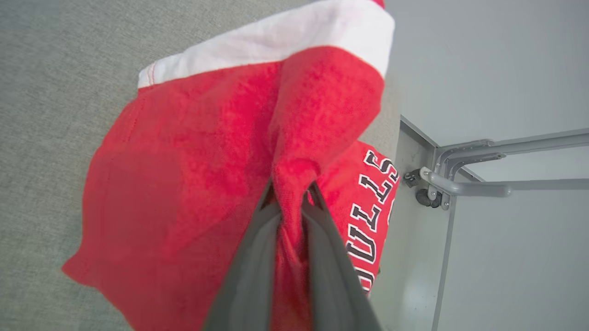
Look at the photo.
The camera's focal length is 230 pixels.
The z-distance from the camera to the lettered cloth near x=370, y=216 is 23 centimeters.
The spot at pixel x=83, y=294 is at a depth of 14 centimeters.
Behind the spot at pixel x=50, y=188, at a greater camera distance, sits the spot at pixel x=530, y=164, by 57 centimeters.
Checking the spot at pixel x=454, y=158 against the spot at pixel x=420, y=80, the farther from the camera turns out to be the spot at pixel x=454, y=158.
